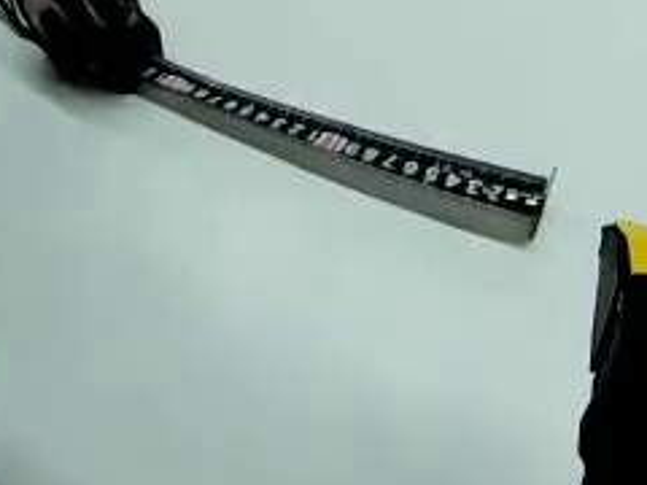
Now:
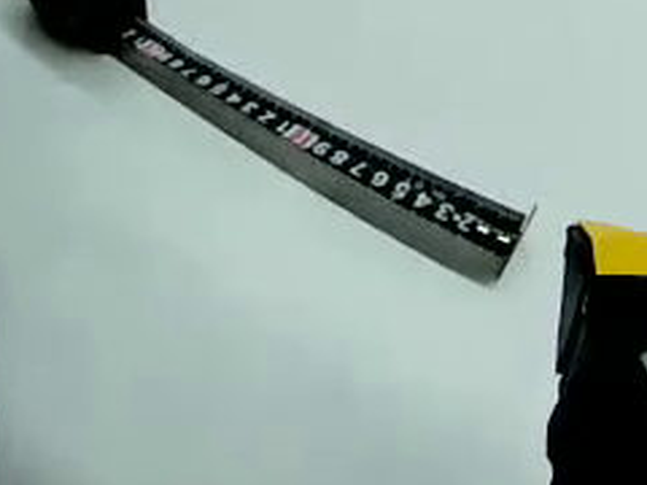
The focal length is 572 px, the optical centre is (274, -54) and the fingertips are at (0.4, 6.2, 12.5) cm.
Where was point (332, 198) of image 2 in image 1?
[366, 191]
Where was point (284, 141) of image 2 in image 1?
[315, 148]
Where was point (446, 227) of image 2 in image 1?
[478, 200]
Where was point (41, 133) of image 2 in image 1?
[67, 174]
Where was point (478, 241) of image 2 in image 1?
[509, 207]
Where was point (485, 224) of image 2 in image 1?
[514, 192]
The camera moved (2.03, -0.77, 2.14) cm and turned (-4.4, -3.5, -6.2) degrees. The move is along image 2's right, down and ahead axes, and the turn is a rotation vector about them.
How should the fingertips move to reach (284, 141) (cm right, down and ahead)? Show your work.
Same point in image 1: (315, 148)
Lens distortion: small
Corrected for the turn = (315, 148) rotated by (4.4, 3.5, 6.2) degrees = (329, 106)
Parallax in x = 329 - 284 = 45 px
Pixels from centre = 329 - 274 = 55 px
Depth = (focal length * move right - pixels from centre * move ahead) / parallax = (572 * 2.03 - 55 * 2.14) / 45 = (1161.16 - 117.7) / 45 = 1043.46 / 45 = 23.2 cm
Right of the camera ~ 0.4 cm
Down from the camera ~ 8.2 cm
Offset = (right, down, depth) - fingertips = (0.4, 8.2, 23.2) - (0.4, 6.2, 12.5) = (0.0, 2.0, 10.7) cm
If I closed now, would that point be between the fingertips? no
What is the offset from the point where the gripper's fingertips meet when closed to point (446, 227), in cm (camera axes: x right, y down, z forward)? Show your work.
Same point in image 1: (478, 200)
Lens distortion: significant, but it mostly cancels in the depth
Corrected for the turn = (478, 200) rotated by (4.4, 3.5, 6.2) degrees = (485, 176)
Parallax in y = 176 - 227 = -51 px
Pixels from centre = 176 - (-54) = 230 px
Depth = (focal length * move down - pixels from centre * move ahead) / parallax = (572 * (-0.77) - 230 * 2.14) / (-51) = (-440.44 - 492.2) / (-51) = -932.64 / (-51) = 18.3 cm
Right of the camera ~ 6.2 cm
Down from the camera ~ 10.2 cm
Offset = (right, down, depth) - fingertips = (6.2, 10.2, 18.3) - (0.4, 6.2, 12.5) = (5.8, 4.0, 5.8) cm
If I closed now, would that point be between the fingertips? no
